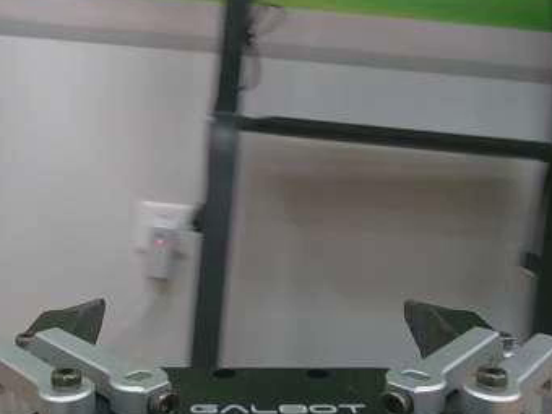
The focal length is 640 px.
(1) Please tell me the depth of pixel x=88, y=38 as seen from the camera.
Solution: about 102.1 centimeters
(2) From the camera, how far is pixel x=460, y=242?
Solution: about 110.1 centimeters
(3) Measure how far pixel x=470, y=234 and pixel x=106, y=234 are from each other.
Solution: about 61.2 centimeters
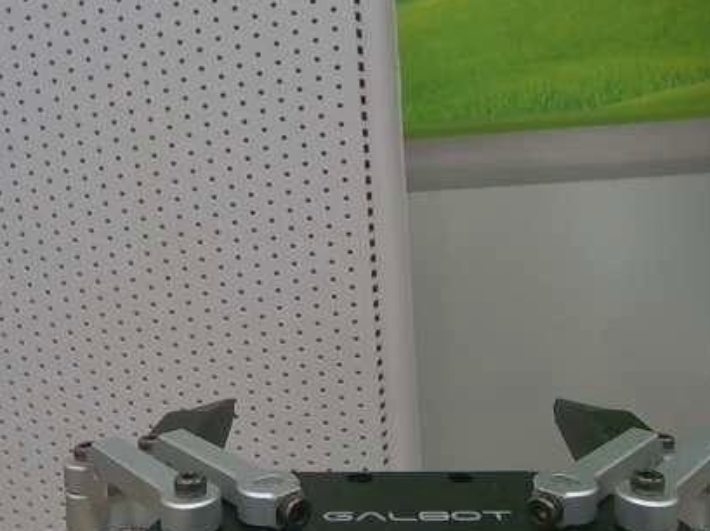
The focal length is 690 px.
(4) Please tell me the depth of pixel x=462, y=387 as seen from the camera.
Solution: about 117.2 centimeters
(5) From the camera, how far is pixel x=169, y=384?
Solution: about 64.9 centimeters
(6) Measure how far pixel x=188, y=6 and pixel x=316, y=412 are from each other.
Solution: about 38.0 centimeters
